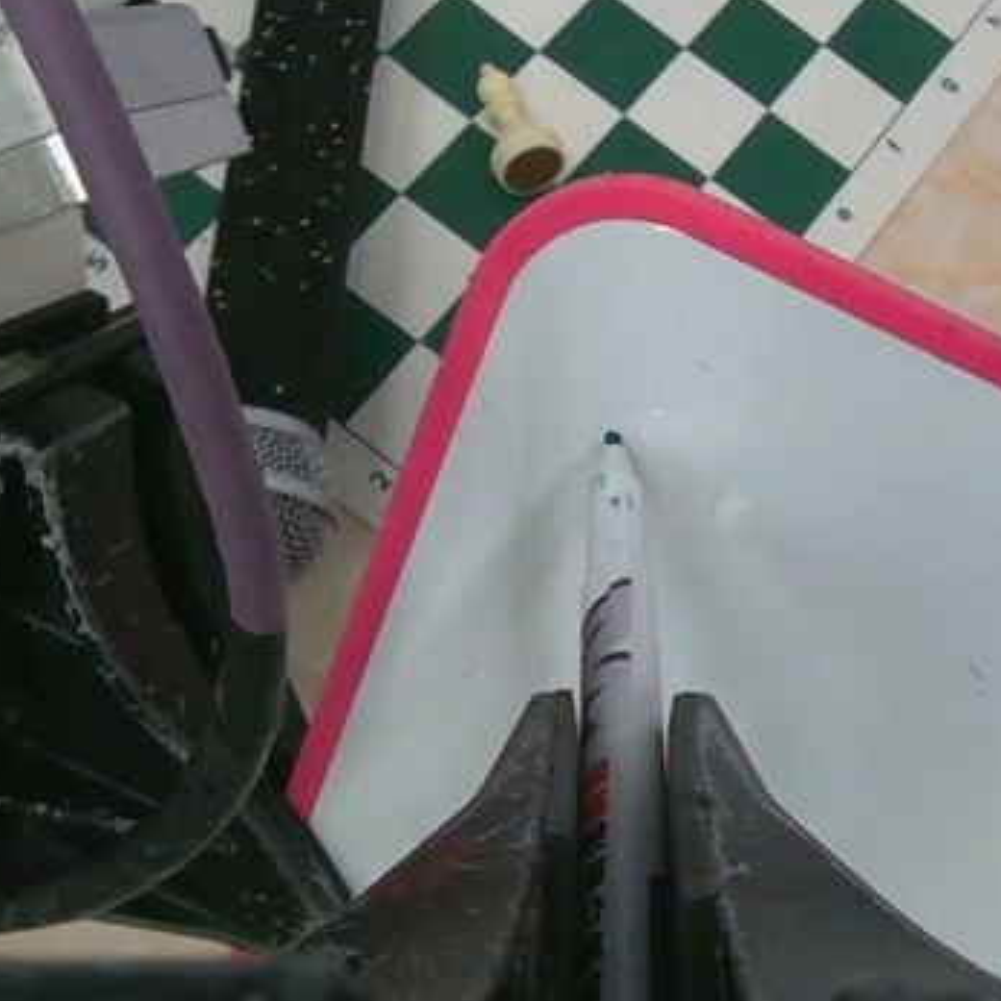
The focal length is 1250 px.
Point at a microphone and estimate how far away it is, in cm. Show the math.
Position in the image: (284, 237)
Edges: (220, 217), (355, 230)
Size in pixels = sqrt((355 - 220)^2 + (230 - 217)^2) = 136 px
True size: about 3.9 cm
Distance from the camera = focal length * true size / size in pixels = 1250 * 3.9 / 136 = 35.8 cm
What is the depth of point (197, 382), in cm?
14.1
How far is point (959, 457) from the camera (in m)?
0.187
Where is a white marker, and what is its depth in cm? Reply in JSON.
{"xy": [613, 696], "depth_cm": 13.1}
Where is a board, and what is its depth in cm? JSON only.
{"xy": [748, 7], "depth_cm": 45.1}
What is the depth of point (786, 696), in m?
0.210
